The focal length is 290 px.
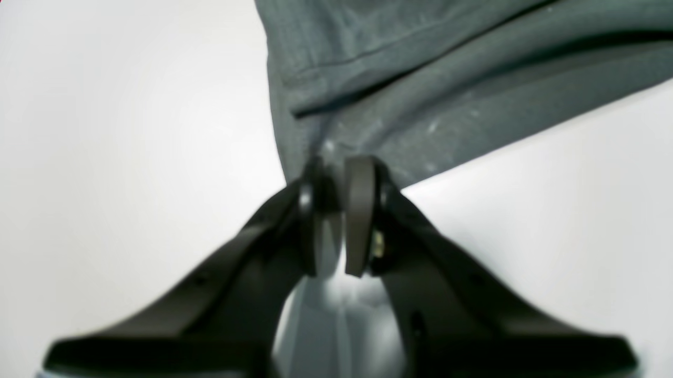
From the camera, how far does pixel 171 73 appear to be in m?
0.146

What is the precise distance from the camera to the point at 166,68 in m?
0.147

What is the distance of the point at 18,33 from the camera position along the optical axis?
0.172 meters

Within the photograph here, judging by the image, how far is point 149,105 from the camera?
0.145 meters

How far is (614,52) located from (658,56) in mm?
16

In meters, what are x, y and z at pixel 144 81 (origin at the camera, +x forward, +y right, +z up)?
(0.148, -0.103, 0.058)

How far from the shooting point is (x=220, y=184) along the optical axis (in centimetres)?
13.4

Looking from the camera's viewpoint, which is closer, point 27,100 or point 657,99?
point 657,99

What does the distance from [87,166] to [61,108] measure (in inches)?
1.61

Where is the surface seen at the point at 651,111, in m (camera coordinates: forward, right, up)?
(0.117, 0.130, 0.034)

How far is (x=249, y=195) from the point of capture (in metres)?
0.132

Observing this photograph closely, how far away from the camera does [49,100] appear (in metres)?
0.157

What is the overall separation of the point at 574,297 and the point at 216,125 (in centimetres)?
17.5

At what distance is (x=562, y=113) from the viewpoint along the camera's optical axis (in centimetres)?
11.9

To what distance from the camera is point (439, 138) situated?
4.81 inches

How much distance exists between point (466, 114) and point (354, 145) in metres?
0.049

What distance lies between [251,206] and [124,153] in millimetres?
74

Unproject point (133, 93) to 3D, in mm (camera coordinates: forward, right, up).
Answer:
(148, -109, 51)

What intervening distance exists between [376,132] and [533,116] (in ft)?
0.216
